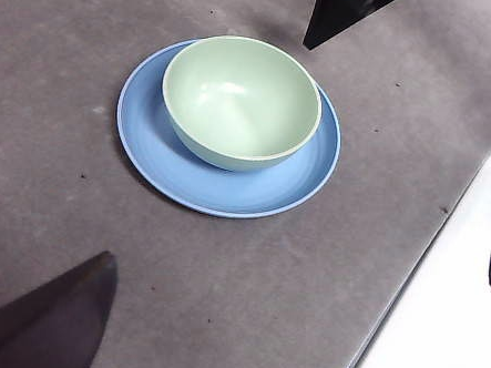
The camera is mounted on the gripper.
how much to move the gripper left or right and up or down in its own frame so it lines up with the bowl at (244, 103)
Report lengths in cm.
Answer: To line the gripper up with the bowl at (244, 103) in its own frame, it should move 6.0 centimeters left and 6.4 centimeters down.
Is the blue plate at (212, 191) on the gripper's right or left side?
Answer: left
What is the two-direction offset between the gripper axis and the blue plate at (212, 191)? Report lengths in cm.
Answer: Move the gripper 8.0 centimeters left and 11.7 centimeters down.
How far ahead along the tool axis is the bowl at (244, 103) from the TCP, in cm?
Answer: Estimated 36.4 centimeters.
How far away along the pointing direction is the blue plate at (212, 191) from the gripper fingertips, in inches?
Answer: Roughly 11.1 inches.
